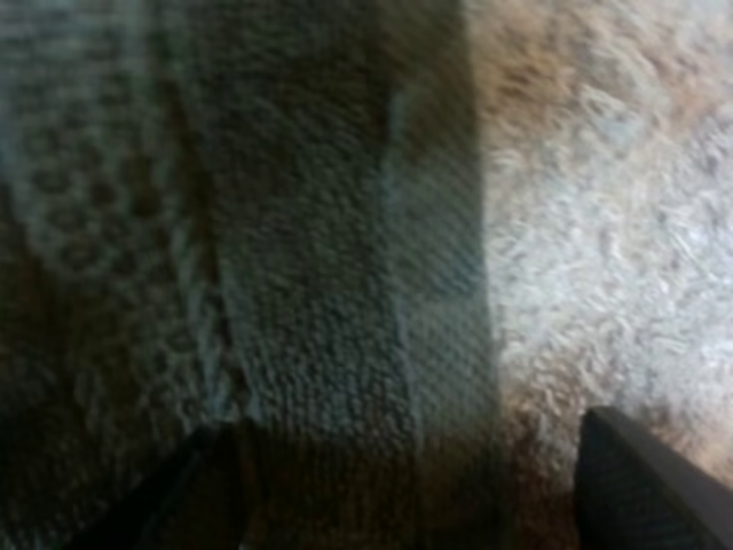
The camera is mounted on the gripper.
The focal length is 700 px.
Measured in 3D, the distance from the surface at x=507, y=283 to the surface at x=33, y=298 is 8 cm.
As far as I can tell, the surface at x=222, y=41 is 11 cm from the camera.
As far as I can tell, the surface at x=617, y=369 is 12 cm from the camera.
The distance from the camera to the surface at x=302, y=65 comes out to 11 cm.
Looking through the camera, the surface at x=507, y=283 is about 12 cm away.
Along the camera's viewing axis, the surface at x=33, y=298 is 11 cm out.
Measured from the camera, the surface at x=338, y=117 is 11 cm away.
